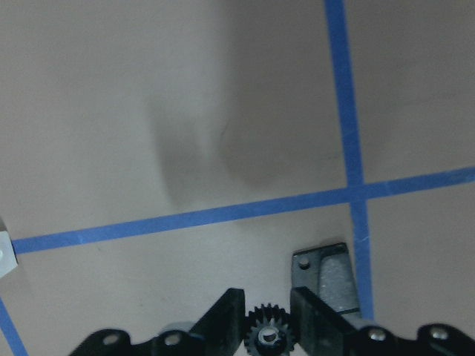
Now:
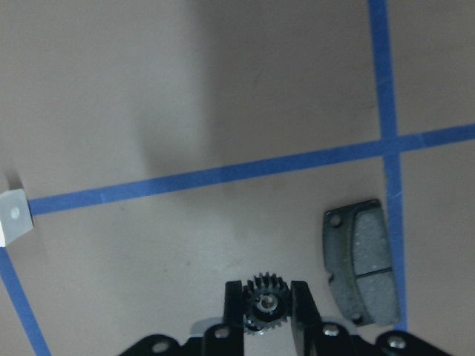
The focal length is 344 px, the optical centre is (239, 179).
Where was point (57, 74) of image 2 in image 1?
[33, 128]
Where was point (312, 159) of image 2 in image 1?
[279, 206]
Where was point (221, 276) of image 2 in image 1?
[195, 311]
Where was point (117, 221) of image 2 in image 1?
[94, 260]
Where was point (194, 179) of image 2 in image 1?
[166, 223]
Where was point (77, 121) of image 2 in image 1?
[53, 170]
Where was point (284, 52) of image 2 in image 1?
[249, 106]
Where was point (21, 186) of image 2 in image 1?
[5, 228]
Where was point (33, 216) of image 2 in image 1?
[16, 255]
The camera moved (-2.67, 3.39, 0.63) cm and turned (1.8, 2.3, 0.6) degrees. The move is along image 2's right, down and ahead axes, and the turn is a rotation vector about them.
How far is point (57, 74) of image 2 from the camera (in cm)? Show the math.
Match in image 1: (33, 128)
Lens distortion: small
With the camera's turn undone = (33, 128) rotated by (-1.8, -2.3, -0.6) degrees = (14, 140)
Shift in y = 140 − 74 = 66 px
Pixels from centre = 140 − 179 = -39 px
Depth = (focal length × move down − pixels from centre × move ahead) ÷ shift = (344 × 3.39 − (-39) × 0.63) ÷ 66 = (1166.16 − (-24.57)) ÷ 66 = 1190.73 ÷ 66 = 18.0 cm
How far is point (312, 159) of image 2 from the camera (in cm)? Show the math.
Match in image 1: (279, 206)
Lens distortion: small
With the camera's turn undone = (279, 206) rotated by (-1.8, -2.3, -0.6) degrees = (265, 216)
Shift in y = 216 − 159 = 57 px
Pixels from centre = 216 − 179 = 37 px
Depth = (focal length × move down − pixels from centre × move ahead) ÷ shift = (344 × 3.39 − 37 × 0.63) ÷ 57 = (1166.16 − 23.31) ÷ 57 = 1142.85 ÷ 57 = 20.0 cm
